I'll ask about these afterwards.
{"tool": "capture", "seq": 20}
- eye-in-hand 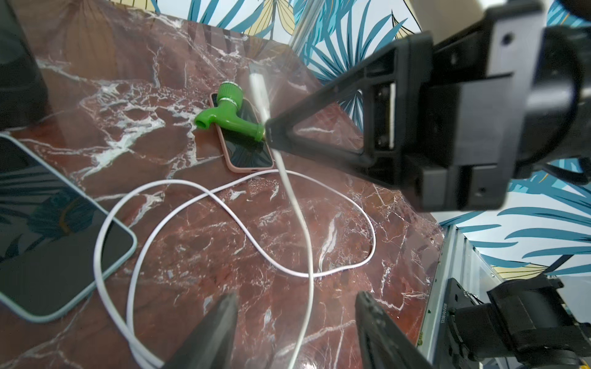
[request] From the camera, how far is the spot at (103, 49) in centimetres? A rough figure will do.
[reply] 30 centimeters
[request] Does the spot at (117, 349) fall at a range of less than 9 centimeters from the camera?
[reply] no
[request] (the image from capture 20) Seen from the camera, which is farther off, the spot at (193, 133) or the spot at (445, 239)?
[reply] the spot at (445, 239)
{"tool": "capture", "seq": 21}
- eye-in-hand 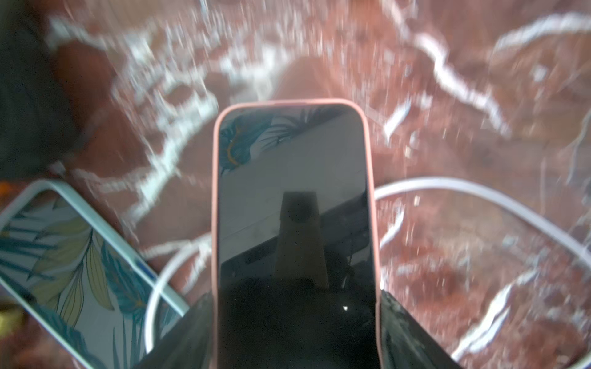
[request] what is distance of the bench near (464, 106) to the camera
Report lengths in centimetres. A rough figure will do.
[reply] 18 centimeters
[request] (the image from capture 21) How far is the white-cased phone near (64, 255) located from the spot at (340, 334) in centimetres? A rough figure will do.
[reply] 20 centimeters
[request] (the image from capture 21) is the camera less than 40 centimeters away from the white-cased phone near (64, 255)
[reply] yes
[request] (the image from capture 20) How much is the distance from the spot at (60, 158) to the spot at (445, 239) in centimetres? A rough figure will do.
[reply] 71 centimeters
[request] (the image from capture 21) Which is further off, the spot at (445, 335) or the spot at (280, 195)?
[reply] the spot at (445, 335)
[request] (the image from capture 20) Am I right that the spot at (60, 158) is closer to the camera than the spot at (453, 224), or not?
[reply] yes
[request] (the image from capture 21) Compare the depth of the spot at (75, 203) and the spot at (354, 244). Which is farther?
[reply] the spot at (75, 203)
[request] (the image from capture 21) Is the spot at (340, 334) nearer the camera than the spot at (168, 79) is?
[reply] yes
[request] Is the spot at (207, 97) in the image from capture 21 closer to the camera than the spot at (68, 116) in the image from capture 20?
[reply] yes
